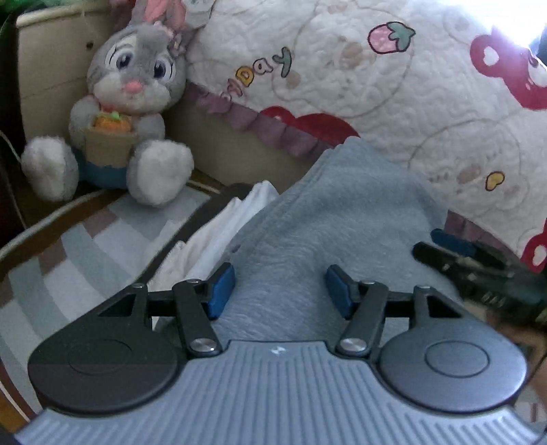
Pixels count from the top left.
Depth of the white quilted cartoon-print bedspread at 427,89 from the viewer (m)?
roughly 0.297 m
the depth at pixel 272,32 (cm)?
roughly 35.4 cm
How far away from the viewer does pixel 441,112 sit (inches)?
roughly 11.8 in
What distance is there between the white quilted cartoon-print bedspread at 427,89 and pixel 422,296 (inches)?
roughly 13.8 in
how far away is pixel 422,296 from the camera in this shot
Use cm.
roughly 8.4 cm
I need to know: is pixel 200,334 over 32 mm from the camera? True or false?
true
